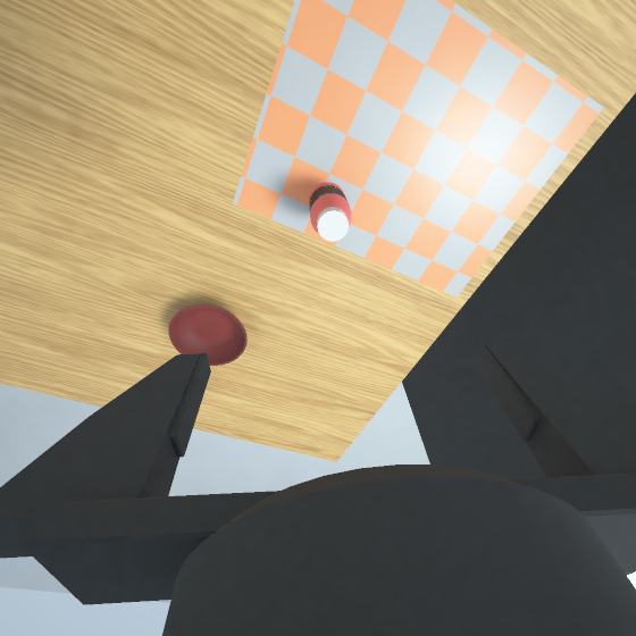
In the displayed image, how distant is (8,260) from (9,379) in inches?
8.81

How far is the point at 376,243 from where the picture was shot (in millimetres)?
429

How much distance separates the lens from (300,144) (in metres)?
0.362

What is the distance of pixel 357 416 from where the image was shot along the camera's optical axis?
616 mm

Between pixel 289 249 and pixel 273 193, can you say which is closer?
pixel 273 193

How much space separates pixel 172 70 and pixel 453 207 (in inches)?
12.98

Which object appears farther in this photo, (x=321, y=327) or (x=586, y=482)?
(x=321, y=327)

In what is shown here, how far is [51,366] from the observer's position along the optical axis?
519 mm

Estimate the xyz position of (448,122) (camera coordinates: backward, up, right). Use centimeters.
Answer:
(-35.6, 20.6, 13.7)

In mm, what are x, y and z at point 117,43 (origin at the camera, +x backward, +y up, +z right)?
(-309, 250, -183)

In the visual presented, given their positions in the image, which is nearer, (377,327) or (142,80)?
(142,80)

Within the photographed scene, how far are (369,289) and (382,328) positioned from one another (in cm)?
7.3

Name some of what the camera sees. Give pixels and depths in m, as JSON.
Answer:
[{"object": "bowl", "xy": [208, 333], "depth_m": 0.492}, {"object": "bottle", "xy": [329, 211], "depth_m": 0.317}]

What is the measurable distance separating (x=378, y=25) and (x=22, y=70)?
335mm

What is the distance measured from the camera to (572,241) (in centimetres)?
66.3

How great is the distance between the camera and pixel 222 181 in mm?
380

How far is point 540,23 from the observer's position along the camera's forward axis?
0.314 meters

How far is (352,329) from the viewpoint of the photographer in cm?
50.5
